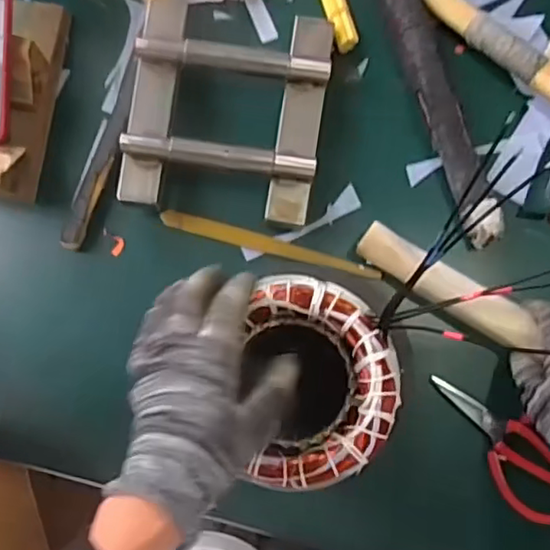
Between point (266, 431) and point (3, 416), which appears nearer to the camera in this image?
point (266, 431)

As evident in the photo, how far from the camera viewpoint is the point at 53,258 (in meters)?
0.586

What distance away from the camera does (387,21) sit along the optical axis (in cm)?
58.8

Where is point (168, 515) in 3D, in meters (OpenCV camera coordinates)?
(-0.055, 0.125, 0.301)

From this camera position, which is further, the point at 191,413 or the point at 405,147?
the point at 405,147

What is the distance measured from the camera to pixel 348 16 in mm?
592

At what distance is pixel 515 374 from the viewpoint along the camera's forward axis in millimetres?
515

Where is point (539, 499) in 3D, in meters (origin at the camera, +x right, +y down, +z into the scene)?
(0.220, 0.188, 0.511)

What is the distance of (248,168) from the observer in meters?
0.545

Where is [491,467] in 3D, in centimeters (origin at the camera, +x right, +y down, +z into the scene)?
(18.7, 16.9, 53.2)

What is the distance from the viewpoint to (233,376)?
345 millimetres

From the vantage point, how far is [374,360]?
39.3 centimetres

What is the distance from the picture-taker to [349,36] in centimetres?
59.1

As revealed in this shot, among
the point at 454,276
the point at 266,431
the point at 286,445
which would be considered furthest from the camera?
the point at 454,276

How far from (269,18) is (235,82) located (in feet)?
0.304

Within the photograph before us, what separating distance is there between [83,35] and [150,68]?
0.407ft

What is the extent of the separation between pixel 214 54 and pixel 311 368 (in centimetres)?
29.8

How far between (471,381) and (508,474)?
8.4cm

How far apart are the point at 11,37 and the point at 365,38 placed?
32.7cm

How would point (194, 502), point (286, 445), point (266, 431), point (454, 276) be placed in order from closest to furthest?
point (194, 502) → point (266, 431) → point (286, 445) → point (454, 276)

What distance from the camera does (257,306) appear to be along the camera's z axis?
0.401 metres

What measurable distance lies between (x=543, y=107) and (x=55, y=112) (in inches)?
18.36

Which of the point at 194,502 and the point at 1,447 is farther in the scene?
the point at 1,447
